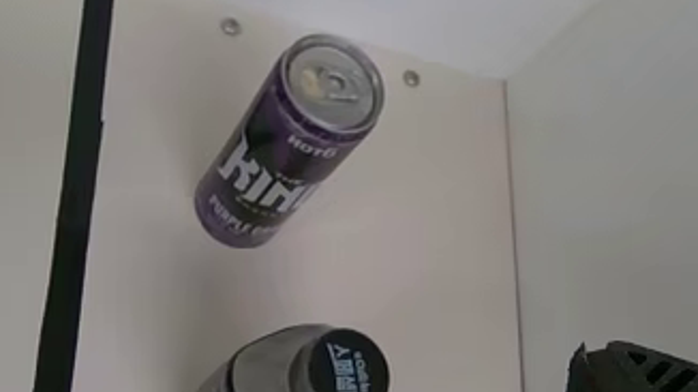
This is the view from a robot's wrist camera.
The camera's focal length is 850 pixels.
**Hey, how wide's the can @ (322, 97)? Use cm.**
Just about 5.3 cm.

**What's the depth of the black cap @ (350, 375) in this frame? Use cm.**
35.0 cm, roughly.

